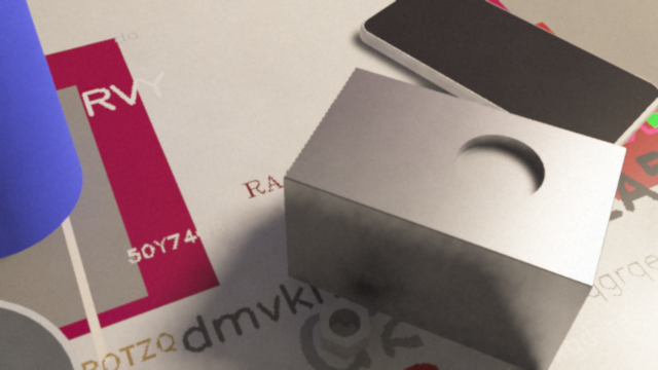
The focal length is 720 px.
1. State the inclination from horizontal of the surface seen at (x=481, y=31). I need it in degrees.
Approx. 0°.
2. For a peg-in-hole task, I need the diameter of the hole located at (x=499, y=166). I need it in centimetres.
Approx. 3.3 centimeters.
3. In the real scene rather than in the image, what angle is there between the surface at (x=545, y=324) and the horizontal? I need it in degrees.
Approx. 90°.
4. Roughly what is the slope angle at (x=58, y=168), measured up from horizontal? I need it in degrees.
Approx. 89°.
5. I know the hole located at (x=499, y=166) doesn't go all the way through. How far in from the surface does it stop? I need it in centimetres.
Approx. 0.6 centimeters.
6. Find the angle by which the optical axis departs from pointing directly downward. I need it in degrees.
Approx. 41°.
